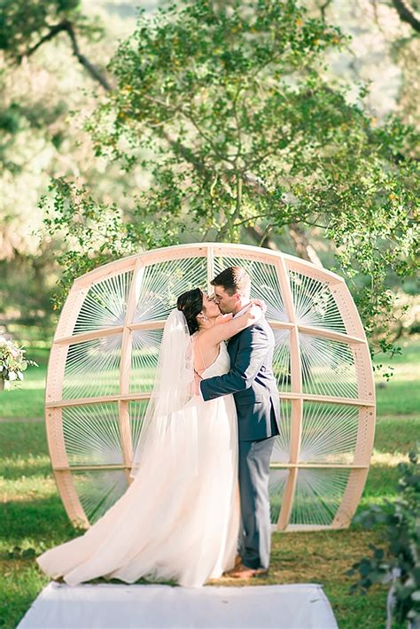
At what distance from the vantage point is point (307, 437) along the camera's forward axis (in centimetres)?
735

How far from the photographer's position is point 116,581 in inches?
242

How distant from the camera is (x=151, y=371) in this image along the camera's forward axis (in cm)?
729

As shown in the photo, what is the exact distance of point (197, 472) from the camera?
620 centimetres

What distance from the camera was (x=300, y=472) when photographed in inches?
283

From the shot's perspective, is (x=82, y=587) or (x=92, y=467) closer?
(x=82, y=587)

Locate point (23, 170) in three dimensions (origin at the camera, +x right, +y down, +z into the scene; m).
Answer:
(-3.48, -2.69, 19.33)

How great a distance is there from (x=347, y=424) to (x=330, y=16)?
11.9 m

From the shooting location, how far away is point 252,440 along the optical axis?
627cm

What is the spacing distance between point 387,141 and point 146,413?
610 cm

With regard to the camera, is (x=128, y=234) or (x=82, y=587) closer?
(x=82, y=587)

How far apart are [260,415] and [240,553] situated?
873 mm

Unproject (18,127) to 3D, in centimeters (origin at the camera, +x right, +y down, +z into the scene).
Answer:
(-362, -354, 1953)

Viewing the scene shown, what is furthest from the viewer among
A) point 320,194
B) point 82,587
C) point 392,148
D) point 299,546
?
point 392,148

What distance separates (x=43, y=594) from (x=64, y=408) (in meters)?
1.67

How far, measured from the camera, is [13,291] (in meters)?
21.8

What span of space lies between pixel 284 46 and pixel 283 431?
5497 millimetres

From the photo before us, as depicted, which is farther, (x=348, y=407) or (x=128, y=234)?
(x=128, y=234)

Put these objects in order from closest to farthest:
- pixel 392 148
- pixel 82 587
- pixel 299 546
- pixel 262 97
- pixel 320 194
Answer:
1. pixel 82 587
2. pixel 299 546
3. pixel 320 194
4. pixel 392 148
5. pixel 262 97

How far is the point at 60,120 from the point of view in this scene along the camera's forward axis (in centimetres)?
2011

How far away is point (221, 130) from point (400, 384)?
7.04 m

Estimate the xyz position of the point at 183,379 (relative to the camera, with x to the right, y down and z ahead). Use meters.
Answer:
(-0.16, 0.40, 6.36)

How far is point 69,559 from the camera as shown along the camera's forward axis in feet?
20.6
